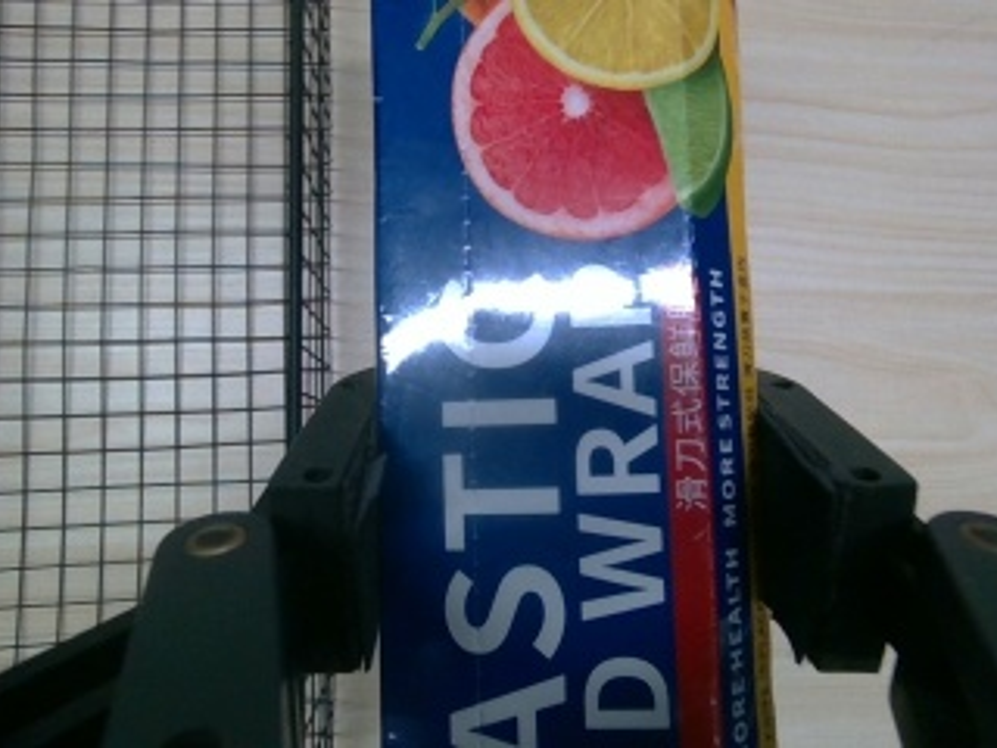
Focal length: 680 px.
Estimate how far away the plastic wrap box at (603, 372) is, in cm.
7.8
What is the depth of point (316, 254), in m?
0.252
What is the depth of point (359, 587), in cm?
6.9
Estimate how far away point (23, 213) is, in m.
0.242
